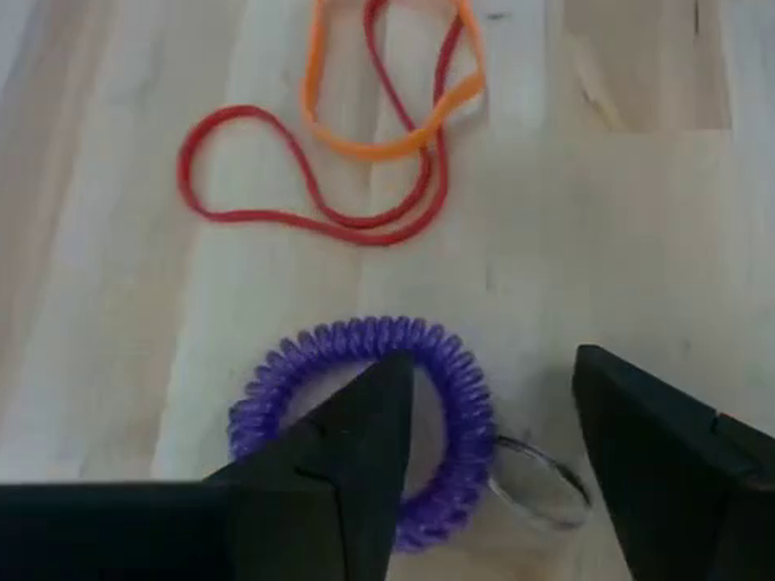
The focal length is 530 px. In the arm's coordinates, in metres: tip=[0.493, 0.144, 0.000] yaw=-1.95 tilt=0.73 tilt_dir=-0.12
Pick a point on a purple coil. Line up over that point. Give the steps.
Purple coil: pixel (360, 339)
Going straight down, the gripper lands at: (510, 381)
Error right in the image ≈ -0.030 m
Error up in the image ≈ 0.008 m
Image right, in the arm's axes = (cos(yaw), sin(yaw)) = (cos(-1.95), sin(-1.95)) = (-0.370, -0.929)
Image up, in the arm's axes = (-sin(yaw), cos(yaw)) = (0.929, -0.370)
Move = error right × image right + error up × image up = -0.030 × (-0.370, -0.929) + 0.008 × (0.929, -0.370) = (0.019, 0.025) m
Goal = tip + move = (0.493, 0.144) + (0.019, 0.025) = (0.512, 0.169) m
Length of the move = √(0.019² + 0.025²) = 0.031 m
Already lined up (within 0.02 m)? 0.031 ≥ 0.02, so no
